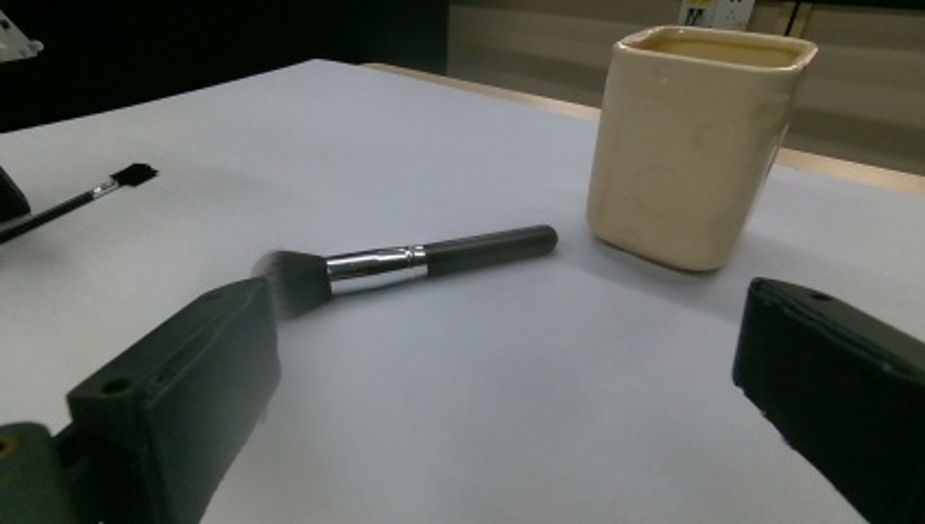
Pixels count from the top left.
After releasing the brush near (306,278), which way in the camera image should the wrist move to get to the cup near (701,81), left or right? Answer: Right
If someone who confuses left with right were asked to point at the object on the left here, which would they point at, the brush near (306,278) or the cup near (701,81)? Answer: The cup
